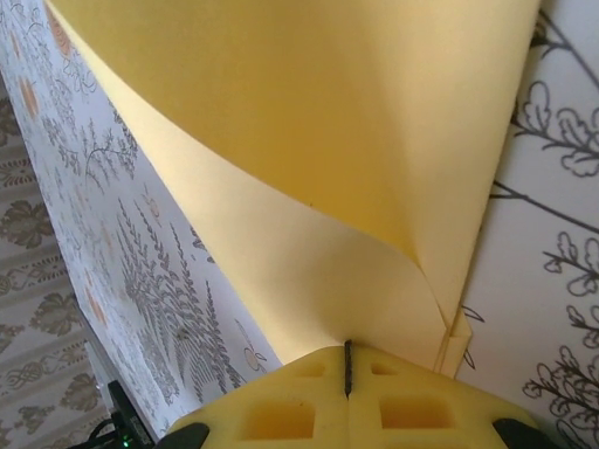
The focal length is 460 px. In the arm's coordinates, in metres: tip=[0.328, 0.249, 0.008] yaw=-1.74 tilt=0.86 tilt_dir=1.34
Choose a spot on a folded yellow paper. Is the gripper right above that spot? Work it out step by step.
Folded yellow paper: at (318, 89)
Going straight down, the gripper lands at: (359, 361)
Error right in the picture ≈ -0.001 m
Error up in the picture ≈ 0.057 m
Picture right, in the arm's axes = (cos(yaw), sin(yaw)) = (cos(-1.74), sin(-1.74)) = (-0.168, -0.986)
Picture up, in the arm's axes = (-sin(yaw), cos(yaw)) = (0.986, -0.168)
Move = error right * picture right + error up * picture up = -0.001 * (-0.168, -0.986) + 0.057 * (0.986, -0.168) = (0.056, -0.009) m
Goal = tip + move = (0.328, 0.249) + (0.056, -0.009) = (0.384, 0.240) m
Length of the move = sqrt(0.056^2 + (-0.009)^2) = 0.057 m
Lined up (within 0.02 m)? 0.057 >= 0.02, so no
